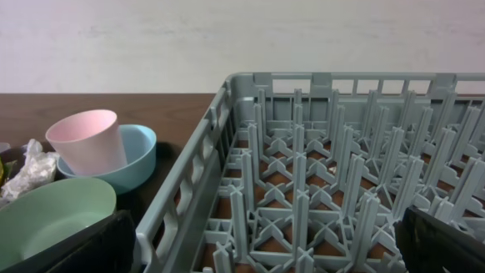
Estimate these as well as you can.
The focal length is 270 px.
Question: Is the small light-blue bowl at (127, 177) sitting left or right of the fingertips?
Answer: I'd say left.

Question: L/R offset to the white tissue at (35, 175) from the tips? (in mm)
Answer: Just about 297 mm to the left.

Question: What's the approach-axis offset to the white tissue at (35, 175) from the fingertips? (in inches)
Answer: Still 8.7 in.

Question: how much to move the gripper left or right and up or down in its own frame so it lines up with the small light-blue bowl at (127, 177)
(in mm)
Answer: The gripper should go 169 mm to the left and 118 mm down.

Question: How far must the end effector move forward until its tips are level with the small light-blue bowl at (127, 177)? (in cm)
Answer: 21.0 cm ahead.

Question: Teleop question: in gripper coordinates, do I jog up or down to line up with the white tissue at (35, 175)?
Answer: To aim directly at the white tissue at (35, 175), the end effector must shift, in its own frame, down.

